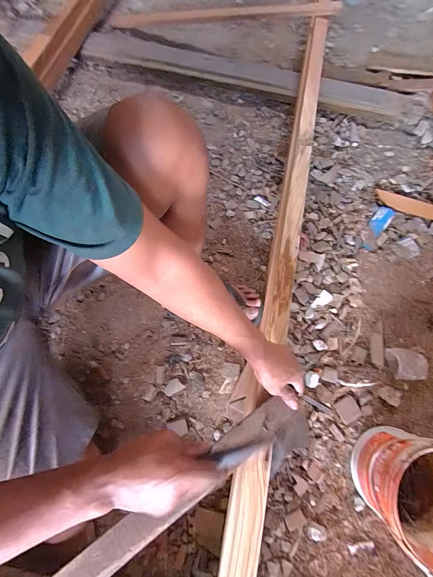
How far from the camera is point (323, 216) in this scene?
2.741 ft

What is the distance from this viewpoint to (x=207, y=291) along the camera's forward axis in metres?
0.387

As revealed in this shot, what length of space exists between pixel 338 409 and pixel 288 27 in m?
1.374

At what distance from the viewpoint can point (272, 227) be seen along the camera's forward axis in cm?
82.4

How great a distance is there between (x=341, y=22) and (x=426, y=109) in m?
0.511

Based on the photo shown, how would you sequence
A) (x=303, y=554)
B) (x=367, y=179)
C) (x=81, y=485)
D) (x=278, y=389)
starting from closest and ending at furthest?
(x=81, y=485), (x=278, y=389), (x=303, y=554), (x=367, y=179)

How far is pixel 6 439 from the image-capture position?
1.505 feet

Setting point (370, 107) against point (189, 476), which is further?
point (370, 107)

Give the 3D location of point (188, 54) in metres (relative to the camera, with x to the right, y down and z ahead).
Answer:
(-0.104, -0.890, 1.007)

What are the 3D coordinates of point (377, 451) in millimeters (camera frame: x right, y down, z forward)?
(314, 311, 544)

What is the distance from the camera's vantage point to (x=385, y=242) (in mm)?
796

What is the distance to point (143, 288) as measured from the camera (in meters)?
0.372

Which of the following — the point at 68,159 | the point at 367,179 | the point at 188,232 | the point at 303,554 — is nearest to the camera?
the point at 68,159

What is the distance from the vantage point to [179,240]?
1.178 ft

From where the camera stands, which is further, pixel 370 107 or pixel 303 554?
pixel 370 107

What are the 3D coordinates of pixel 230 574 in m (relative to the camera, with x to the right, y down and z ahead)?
(0.024, 0.467, 0.482)

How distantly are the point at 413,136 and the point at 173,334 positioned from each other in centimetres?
106.8

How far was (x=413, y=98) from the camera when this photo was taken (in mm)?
975

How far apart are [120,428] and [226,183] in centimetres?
74.2

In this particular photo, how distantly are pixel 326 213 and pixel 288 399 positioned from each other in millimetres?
582

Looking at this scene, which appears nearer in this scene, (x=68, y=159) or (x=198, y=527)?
(x=68, y=159)

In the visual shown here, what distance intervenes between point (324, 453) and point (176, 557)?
36.7 centimetres

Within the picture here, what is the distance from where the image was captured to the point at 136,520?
48.2 cm
